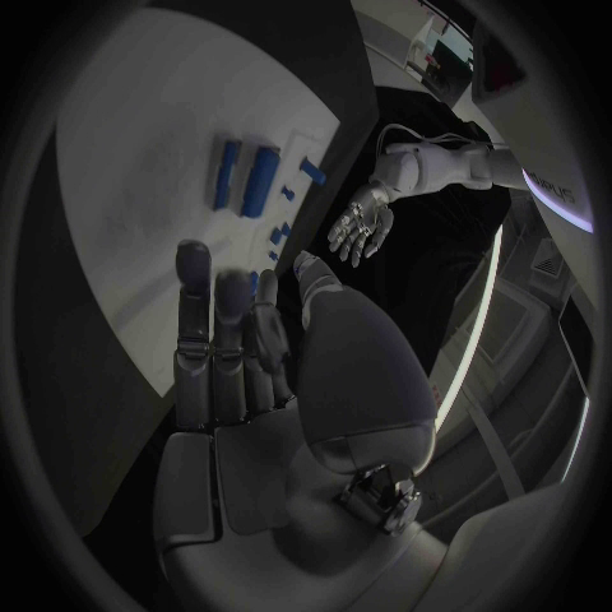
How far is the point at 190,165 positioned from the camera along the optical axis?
0.097 metres

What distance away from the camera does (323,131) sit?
0.804 ft

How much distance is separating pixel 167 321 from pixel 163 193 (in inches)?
5.43

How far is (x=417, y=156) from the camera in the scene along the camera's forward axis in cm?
29.4

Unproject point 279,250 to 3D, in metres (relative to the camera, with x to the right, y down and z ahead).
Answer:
(-0.060, -0.125, 0.473)

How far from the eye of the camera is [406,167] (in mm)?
294

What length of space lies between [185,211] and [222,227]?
65mm

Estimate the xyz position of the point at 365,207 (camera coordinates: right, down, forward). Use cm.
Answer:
(15.1, -18.6, 36.5)

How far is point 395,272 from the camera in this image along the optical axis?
805 millimetres

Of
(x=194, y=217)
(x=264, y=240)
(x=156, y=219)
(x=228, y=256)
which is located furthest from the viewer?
(x=264, y=240)

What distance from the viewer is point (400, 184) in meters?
0.315

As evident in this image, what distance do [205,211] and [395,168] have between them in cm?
38.6

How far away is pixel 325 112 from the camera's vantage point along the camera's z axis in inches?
8.18

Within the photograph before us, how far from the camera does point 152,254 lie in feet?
0.365

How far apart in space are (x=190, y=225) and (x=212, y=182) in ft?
0.125

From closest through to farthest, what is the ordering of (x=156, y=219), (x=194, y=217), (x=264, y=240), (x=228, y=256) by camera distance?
(x=156, y=219) < (x=194, y=217) < (x=228, y=256) < (x=264, y=240)

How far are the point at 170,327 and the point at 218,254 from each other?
10.2 centimetres

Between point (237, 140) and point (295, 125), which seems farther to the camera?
point (295, 125)

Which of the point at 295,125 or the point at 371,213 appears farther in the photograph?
the point at 371,213

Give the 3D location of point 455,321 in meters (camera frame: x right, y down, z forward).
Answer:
(2.674, 0.220, 2.274)

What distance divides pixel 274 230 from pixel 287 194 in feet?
0.270

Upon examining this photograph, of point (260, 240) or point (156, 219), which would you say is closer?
point (156, 219)

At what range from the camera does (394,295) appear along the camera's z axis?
0.791 meters
